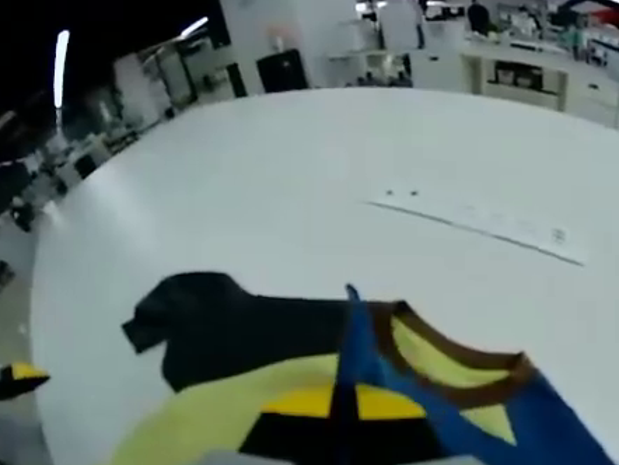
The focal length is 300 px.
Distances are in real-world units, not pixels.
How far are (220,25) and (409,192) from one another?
3.254 m

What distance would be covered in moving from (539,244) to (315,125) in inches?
22.99

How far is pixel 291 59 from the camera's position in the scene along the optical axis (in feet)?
7.269

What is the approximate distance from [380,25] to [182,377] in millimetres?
2426

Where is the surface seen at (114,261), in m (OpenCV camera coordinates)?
(-0.371, 0.048, 0.468)

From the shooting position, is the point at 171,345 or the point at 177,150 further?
the point at 177,150

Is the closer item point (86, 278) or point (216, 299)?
point (216, 299)

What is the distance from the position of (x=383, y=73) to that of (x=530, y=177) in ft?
8.376

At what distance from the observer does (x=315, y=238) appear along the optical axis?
36.5 centimetres

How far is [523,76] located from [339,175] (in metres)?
4.386

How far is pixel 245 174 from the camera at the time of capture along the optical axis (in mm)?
576

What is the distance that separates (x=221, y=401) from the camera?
0.722 feet

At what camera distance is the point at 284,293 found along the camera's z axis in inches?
12.15

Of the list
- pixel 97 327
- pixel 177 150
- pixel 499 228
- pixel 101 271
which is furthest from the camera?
pixel 177 150

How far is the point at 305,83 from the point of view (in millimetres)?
2384

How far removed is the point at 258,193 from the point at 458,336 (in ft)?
1.255

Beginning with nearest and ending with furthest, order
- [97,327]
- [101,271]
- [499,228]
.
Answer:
[499,228]
[97,327]
[101,271]

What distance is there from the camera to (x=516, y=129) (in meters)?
0.479

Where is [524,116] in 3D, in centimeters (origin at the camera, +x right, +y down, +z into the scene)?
(49.8, -28.5, 52.2)

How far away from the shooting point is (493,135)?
0.476 m

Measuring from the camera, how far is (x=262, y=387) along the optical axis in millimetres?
224

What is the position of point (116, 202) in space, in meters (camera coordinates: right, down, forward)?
(-0.562, -0.093, 0.723)

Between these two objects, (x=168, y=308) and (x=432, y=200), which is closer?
(x=168, y=308)
